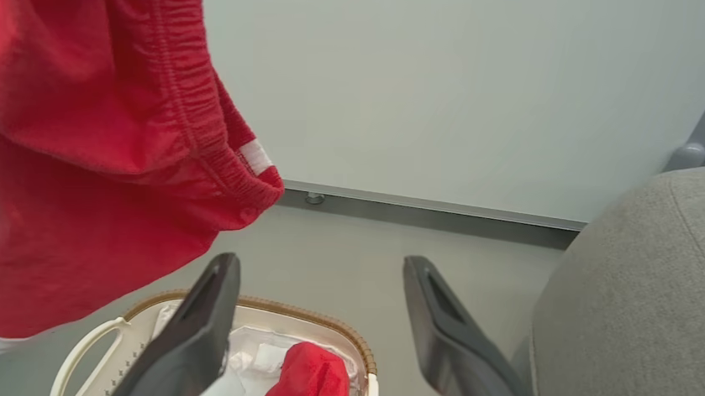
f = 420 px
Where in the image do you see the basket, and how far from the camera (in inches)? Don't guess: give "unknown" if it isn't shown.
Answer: (304, 318), 17.6 inches
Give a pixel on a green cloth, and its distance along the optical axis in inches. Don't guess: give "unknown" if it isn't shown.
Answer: unknown
